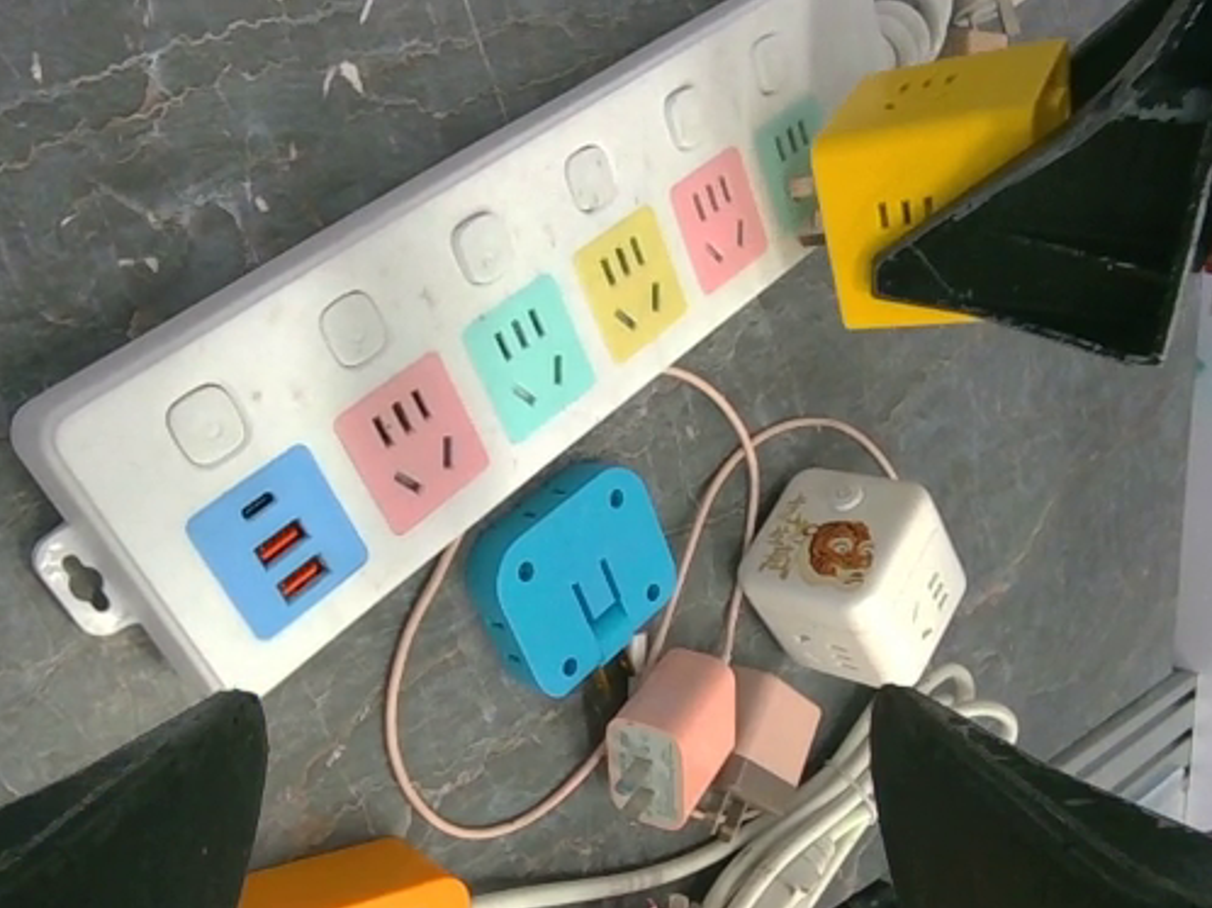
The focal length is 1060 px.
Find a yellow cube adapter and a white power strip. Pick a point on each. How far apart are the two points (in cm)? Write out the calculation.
Yellow cube adapter: at (935, 120), depth ≈ 27.5 cm
White power strip: at (298, 436), depth ≈ 23.8 cm
Gap across the image ≈ 18.0 cm
Depth gap = 27.5 − 23.8 = 3.7 cm
Distance = √(gap across the image² + depth gap²) = √(18.0² + 3.7²) = 18.4 cm
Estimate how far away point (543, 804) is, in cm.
34.3
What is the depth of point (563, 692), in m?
0.323
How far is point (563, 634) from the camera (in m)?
0.319
